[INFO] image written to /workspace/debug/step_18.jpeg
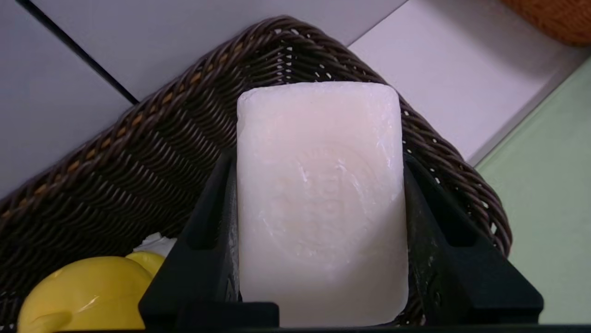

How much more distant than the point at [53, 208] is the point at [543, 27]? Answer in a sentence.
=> Behind the point at [53, 208], at a greater camera distance, sits the point at [543, 27], by 12.8 centimeters.
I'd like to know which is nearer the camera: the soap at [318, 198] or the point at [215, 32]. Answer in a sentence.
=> Between the point at [215, 32] and the soap at [318, 198], the nearer to the camera turns out to be the soap at [318, 198].
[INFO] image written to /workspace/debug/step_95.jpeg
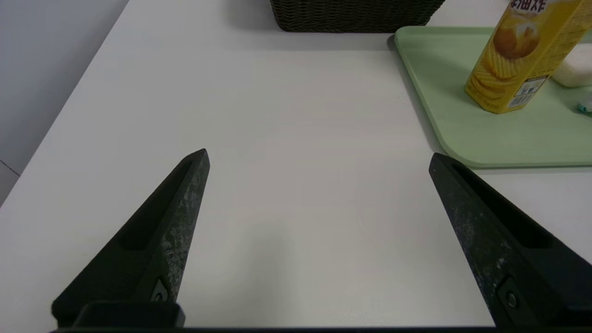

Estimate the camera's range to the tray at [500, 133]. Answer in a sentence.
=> The distance from the camera to the tray at [500, 133] is 33.7 centimeters.
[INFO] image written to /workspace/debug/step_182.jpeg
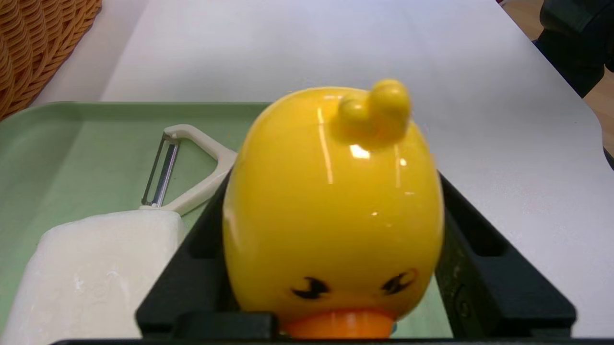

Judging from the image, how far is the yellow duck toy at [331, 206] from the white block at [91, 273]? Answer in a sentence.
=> Measured point to point, the yellow duck toy at [331, 206] and the white block at [91, 273] are 11.6 centimeters apart.
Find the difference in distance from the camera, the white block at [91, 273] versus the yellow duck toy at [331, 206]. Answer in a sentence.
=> Behind the yellow duck toy at [331, 206], at a greater camera distance, sits the white block at [91, 273], by 6.1 centimeters.
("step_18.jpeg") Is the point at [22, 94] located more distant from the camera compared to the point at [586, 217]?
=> No
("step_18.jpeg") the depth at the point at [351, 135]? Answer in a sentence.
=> The distance from the camera to the point at [351, 135] is 10.7 centimeters.
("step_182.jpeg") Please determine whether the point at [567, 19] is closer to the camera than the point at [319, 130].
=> No
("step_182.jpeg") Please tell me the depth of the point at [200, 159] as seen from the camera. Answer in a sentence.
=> From where the picture was taken, the point at [200, 159] is about 19.7 centimeters away.
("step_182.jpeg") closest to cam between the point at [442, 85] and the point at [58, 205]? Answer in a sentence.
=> Checking the point at [442, 85] against the point at [58, 205], the one with less depth is the point at [58, 205].
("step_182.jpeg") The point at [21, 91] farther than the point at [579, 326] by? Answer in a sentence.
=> Relative to the point at [579, 326], the point at [21, 91] is further back by 6.0 centimeters.
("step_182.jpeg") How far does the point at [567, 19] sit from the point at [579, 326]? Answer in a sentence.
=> The distance of the point at [579, 326] from the point at [567, 19] is about 28.7 centimeters.
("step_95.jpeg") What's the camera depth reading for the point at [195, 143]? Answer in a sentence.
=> The range from the camera to the point at [195, 143] is 31.8 centimeters.
